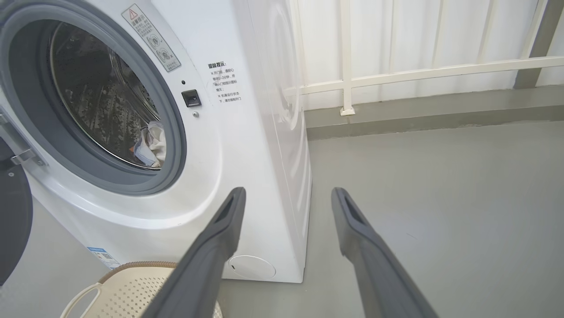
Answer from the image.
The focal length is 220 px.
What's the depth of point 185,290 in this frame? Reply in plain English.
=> I'd say 5.5 centimeters.
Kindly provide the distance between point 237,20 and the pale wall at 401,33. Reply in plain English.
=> Somewhere around 92.1 centimeters.
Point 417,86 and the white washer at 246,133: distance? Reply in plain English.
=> I get 104.5 centimeters.
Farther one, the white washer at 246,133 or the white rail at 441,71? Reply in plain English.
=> My answer is the white rail.
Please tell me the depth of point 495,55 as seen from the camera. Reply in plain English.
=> That's 86.3 centimeters.
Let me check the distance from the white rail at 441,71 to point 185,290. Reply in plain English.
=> They're about 116.2 centimeters apart.
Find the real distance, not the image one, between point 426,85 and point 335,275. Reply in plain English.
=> Best guess: 97.5 centimeters.
